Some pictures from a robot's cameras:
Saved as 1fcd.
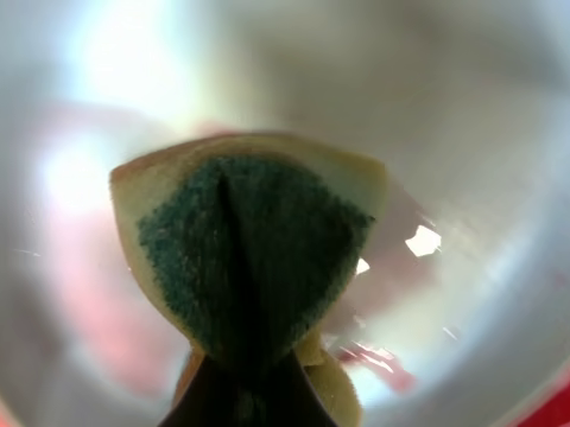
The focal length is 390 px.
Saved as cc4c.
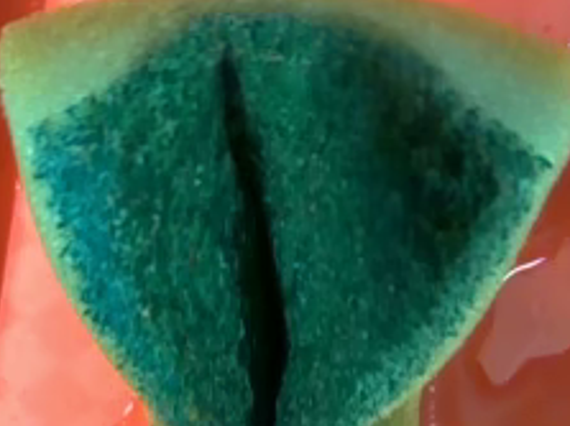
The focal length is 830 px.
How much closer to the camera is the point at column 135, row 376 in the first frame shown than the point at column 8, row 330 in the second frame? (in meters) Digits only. 0.065
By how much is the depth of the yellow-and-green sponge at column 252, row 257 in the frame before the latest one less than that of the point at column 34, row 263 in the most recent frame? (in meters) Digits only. 0.084
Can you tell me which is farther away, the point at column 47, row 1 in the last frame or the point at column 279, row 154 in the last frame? point at column 47, row 1 in the last frame
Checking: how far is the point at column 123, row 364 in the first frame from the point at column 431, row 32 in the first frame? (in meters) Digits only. 0.113
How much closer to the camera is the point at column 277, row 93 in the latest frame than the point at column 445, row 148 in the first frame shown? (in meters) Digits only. 0.030
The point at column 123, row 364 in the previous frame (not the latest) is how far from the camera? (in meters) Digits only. 0.099
